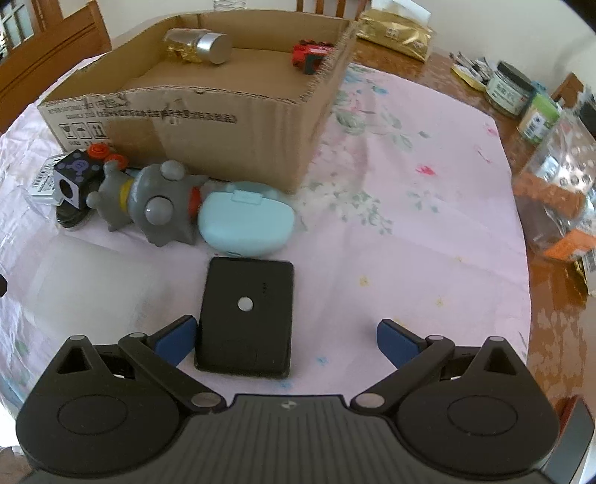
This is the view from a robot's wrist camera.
- the point at (65, 169) vs the point at (357, 118) farther: point at (357, 118)
- the point at (205, 115) vs the point at (319, 204) farther: point at (319, 204)
- the point at (250, 205) vs the point at (276, 458) farther: point at (250, 205)
- distance camera to the point at (233, 293) (inches): 5.9
